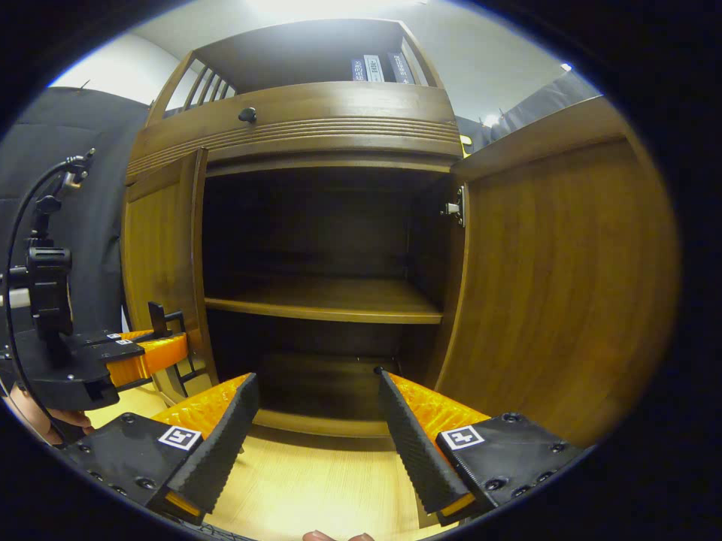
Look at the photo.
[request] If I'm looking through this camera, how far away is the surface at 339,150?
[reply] Depth: 26.4 centimeters.
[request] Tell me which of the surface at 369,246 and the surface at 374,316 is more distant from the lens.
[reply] The surface at 369,246, it's more distant.
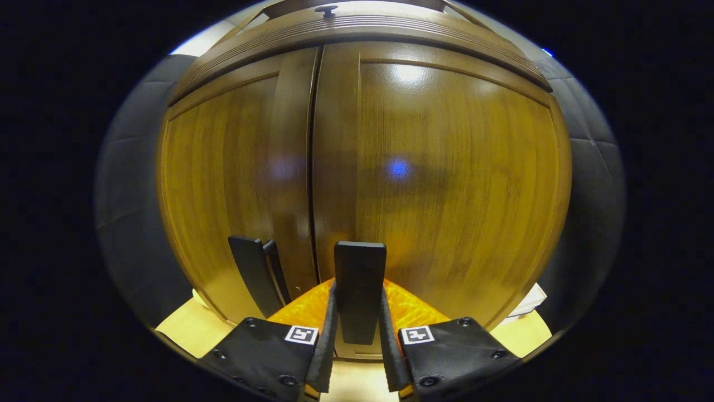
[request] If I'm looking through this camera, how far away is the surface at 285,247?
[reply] Depth: 14.0 centimeters.
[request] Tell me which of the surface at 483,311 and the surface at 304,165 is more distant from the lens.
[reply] The surface at 483,311, it's more distant.
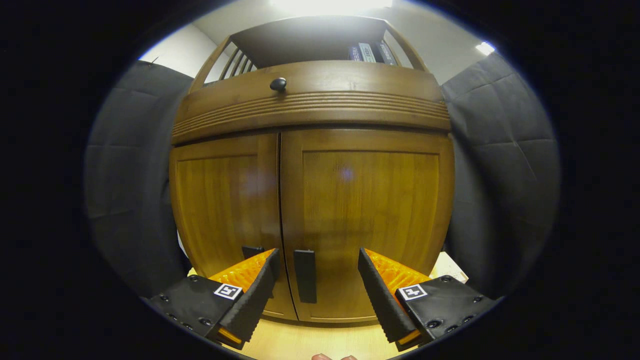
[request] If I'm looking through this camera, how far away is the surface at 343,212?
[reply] Depth: 21.6 centimeters.
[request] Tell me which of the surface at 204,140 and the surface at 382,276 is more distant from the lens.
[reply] The surface at 204,140, it's more distant.
